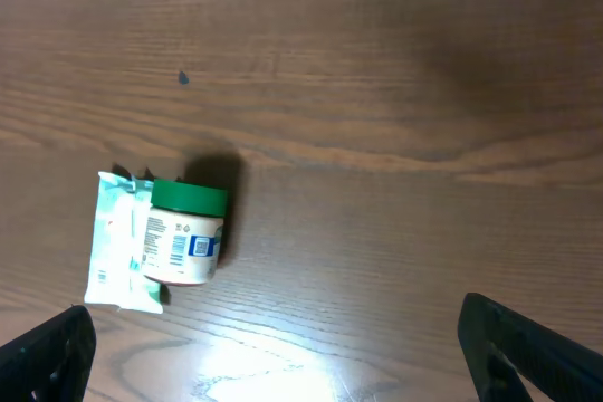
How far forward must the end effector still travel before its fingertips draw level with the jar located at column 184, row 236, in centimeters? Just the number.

18.2

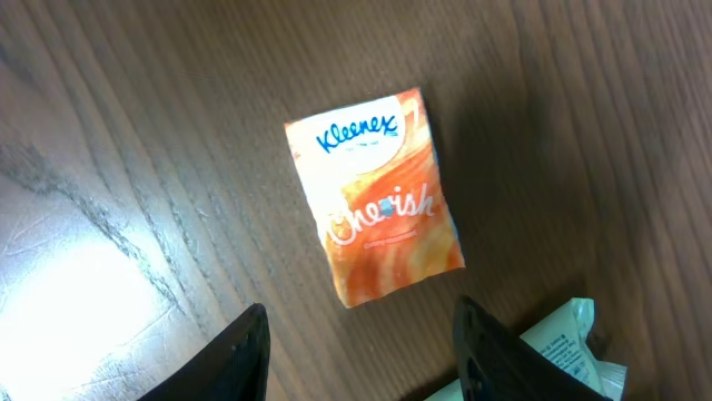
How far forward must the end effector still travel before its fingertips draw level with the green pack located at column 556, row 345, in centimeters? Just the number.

4.8

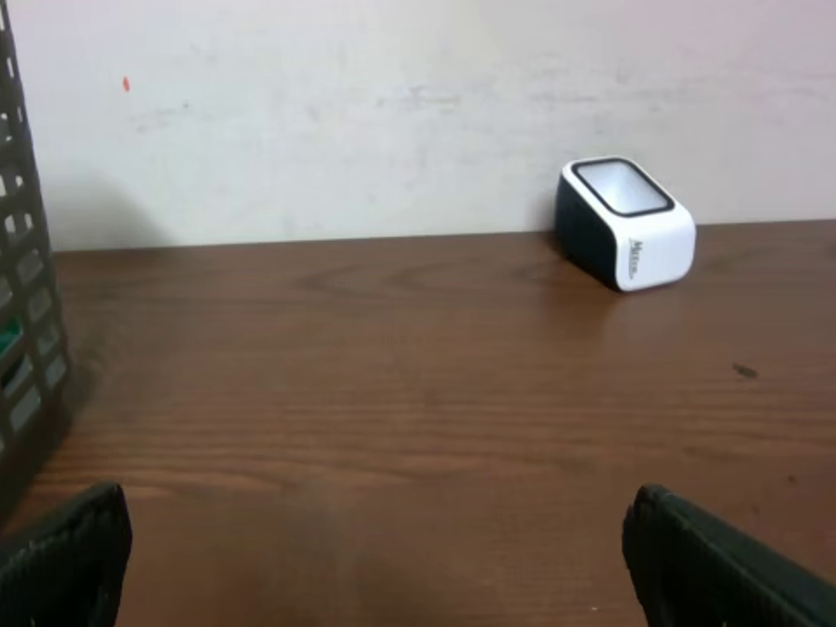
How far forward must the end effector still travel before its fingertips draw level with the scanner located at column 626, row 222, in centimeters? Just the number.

38.8

